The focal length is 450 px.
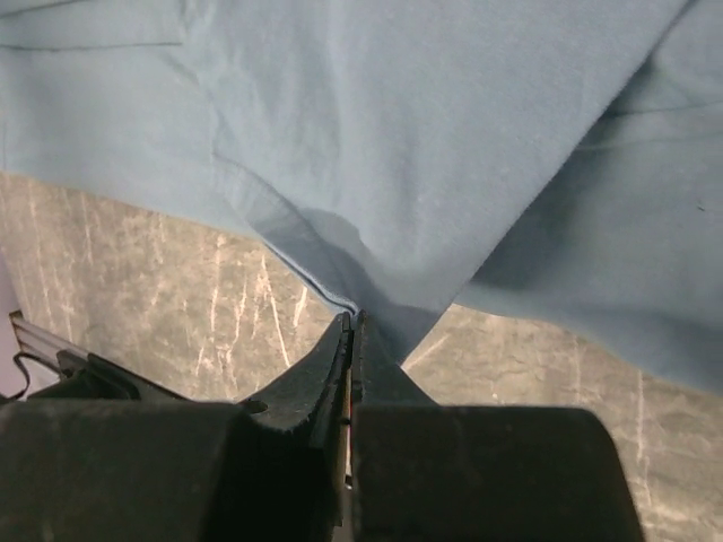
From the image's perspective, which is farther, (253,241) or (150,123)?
(150,123)

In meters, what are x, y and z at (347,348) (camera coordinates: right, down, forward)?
(-0.006, 0.020, 0.110)

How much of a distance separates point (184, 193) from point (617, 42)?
27.4cm

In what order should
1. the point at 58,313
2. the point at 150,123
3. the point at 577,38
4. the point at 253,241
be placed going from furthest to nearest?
the point at 58,313 > the point at 150,123 > the point at 253,241 > the point at 577,38

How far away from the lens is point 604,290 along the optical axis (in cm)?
16.5

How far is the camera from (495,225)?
0.17 metres

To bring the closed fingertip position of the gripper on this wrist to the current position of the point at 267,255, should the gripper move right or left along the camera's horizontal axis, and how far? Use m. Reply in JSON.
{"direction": "left", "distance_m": 0.060}

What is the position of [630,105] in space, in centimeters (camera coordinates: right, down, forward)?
(8.5, -5.4, 14.4)

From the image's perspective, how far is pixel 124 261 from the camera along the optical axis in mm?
404

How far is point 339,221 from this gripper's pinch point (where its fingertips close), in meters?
0.07

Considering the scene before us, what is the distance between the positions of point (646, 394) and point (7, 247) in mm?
761

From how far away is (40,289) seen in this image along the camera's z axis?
1.903 ft

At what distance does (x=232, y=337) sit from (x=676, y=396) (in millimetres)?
275

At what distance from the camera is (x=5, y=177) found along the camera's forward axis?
536 mm

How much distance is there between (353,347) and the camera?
11.2cm

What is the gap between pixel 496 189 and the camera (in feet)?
0.55

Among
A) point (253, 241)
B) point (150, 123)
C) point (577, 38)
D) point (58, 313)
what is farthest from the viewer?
point (58, 313)

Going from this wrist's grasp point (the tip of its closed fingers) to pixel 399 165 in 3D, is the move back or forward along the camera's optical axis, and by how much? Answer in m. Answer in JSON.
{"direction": "forward", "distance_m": 0.034}

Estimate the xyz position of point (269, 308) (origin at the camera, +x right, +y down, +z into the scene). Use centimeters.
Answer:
(-6.7, 2.7, 29.4)

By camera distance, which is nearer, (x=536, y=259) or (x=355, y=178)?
(x=536, y=259)

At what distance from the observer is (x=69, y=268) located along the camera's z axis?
49.2 cm

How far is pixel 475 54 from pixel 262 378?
255 mm

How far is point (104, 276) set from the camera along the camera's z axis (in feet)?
1.44

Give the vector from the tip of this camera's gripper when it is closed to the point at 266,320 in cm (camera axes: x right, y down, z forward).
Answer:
(-6.5, 1.6, 15.2)

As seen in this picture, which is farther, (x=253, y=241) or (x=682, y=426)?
(x=253, y=241)

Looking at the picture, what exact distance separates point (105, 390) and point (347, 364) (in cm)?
51.0

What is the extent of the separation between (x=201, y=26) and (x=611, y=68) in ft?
0.71
